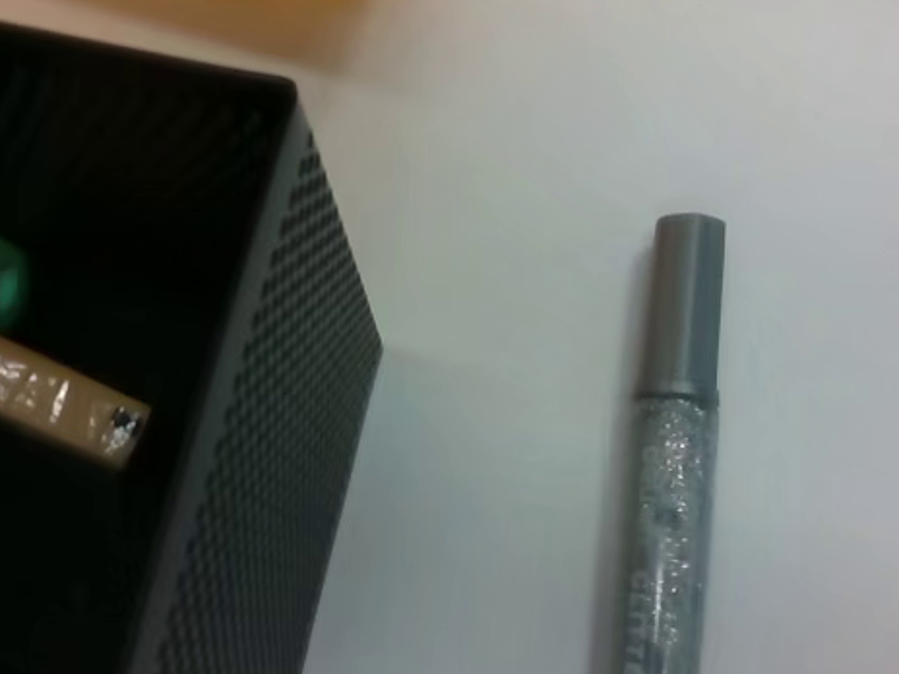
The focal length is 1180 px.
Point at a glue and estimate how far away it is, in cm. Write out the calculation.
Pixel: (675, 541)
Edges: (632, 520), (709, 525)
Span in the image = √((709 - 632)² + (525 - 520)²) = 77 px
Physical span ≈ 1.2 cm
Distance from the camera = focal length × physical span / span in the image = 1180 × 1.2 / 77 = 18.4 cm
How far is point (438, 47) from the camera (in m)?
0.225
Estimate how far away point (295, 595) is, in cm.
18.8
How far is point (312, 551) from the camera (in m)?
0.193
